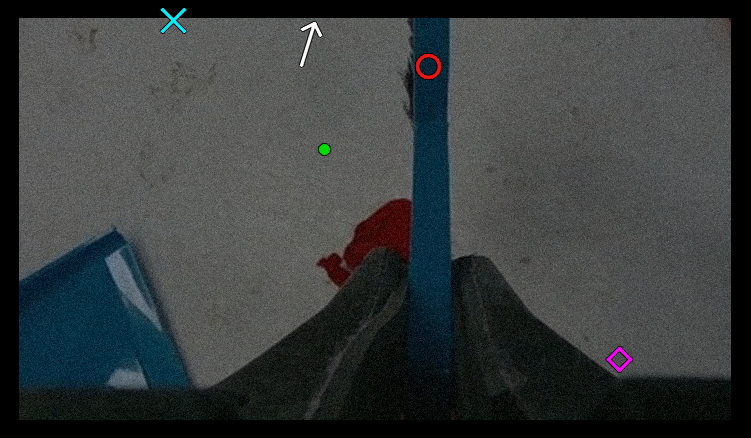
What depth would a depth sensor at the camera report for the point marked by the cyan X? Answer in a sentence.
From where the picture was taken, the point marked by the cyan X is about 15.7 in away.

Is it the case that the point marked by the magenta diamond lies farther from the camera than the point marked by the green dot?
Nope.

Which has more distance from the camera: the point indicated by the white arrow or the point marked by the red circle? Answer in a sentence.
In terms of distance to the camera, between the point marked by the red circle and the point indicated by the white arrow the larger belongs to the point indicated by the white arrow.

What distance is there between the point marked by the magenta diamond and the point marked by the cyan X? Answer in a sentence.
In the real scene, the point marked by the magenta diamond and the point marked by the cyan X are separated by 11.4 in, point to point.

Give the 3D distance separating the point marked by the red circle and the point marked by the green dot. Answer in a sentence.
The segment joining the point marked by the red circle and the point marked by the green dot has a length of 8.7 in.

